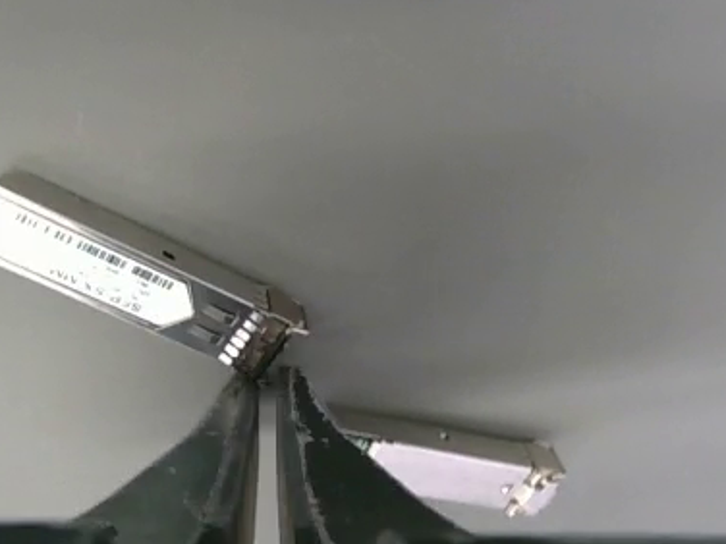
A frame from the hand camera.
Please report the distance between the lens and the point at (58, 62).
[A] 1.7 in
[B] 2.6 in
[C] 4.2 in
C
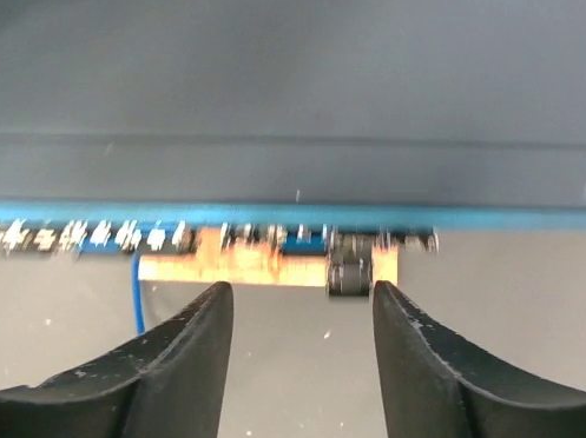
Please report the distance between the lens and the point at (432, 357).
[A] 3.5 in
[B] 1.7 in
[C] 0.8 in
A
